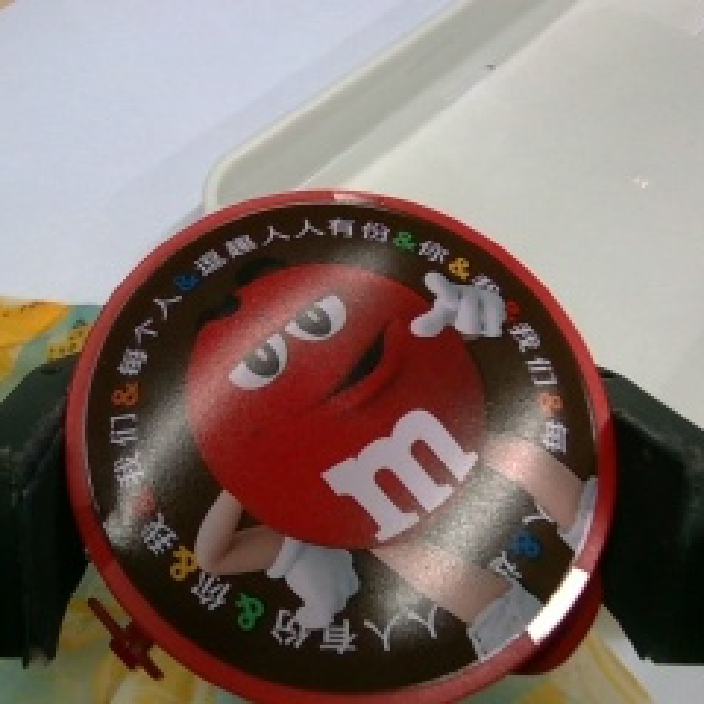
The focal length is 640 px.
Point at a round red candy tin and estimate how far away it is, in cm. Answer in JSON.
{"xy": [341, 462], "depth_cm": 7.5}
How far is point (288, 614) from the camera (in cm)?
6.8
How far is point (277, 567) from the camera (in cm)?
7.0
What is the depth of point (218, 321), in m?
0.08
